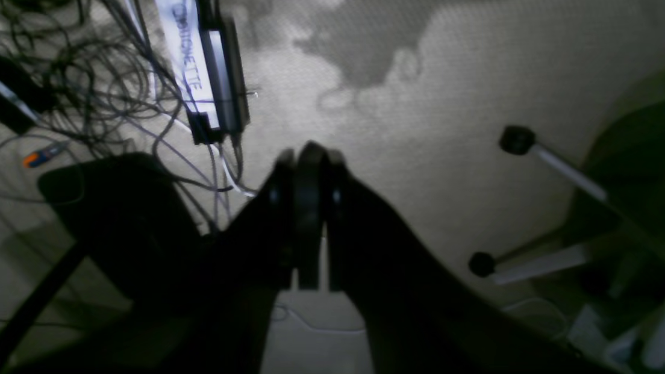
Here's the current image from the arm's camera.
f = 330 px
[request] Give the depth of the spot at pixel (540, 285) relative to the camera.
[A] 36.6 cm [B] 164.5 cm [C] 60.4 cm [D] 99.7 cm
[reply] D
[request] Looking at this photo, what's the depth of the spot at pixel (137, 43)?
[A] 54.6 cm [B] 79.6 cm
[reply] A
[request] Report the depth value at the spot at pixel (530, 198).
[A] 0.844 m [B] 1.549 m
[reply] A
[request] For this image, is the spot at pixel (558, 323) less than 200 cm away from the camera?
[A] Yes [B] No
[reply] A
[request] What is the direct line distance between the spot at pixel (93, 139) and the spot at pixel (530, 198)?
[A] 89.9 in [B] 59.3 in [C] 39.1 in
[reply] C
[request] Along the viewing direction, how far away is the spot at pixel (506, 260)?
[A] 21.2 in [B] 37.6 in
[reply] B
